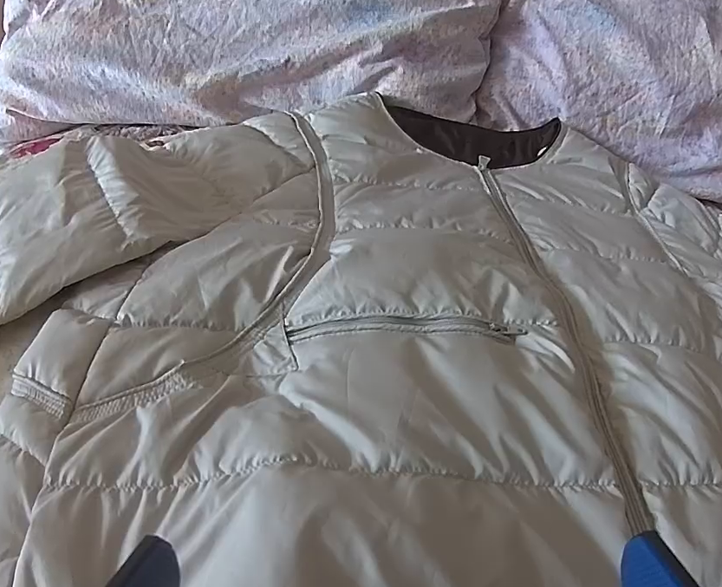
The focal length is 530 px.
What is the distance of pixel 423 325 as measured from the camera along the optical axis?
26.5cm

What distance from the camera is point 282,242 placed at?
32.3 cm

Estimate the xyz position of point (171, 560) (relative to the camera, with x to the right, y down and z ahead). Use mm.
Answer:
(-42, 55, 97)

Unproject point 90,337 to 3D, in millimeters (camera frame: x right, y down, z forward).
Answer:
(-142, 18, 253)

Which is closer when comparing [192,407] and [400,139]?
[192,407]

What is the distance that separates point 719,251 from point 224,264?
43.1 centimetres

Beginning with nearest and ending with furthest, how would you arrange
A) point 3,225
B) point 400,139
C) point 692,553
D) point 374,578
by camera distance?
point 374,578 < point 692,553 < point 3,225 < point 400,139

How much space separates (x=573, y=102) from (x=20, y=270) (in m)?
0.570

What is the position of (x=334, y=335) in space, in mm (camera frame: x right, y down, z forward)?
(-13, 21, 259)

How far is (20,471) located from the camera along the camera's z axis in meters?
0.182

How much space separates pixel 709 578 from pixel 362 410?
0.168m

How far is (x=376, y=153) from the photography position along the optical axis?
1.546 ft

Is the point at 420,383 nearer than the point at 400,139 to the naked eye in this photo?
Yes

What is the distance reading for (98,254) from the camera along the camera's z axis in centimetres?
30.1

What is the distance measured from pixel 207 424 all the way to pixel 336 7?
0.498 meters

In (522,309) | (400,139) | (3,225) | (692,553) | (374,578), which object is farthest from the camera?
(400,139)

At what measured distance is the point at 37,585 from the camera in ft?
0.472

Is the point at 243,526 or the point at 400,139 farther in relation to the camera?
the point at 400,139

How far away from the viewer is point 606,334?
292 mm

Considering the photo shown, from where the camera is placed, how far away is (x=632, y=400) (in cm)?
24.7

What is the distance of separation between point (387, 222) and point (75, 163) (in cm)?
25.4

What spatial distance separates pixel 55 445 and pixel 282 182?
0.284 m

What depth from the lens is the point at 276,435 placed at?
20.0cm
